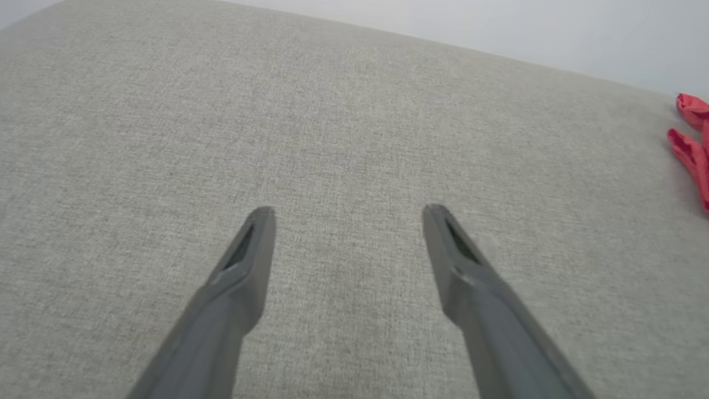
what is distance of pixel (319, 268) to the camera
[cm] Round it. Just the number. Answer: 17
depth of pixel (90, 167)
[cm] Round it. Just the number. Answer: 19
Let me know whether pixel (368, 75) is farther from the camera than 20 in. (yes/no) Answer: No.
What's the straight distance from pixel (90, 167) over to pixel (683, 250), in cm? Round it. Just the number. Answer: 33
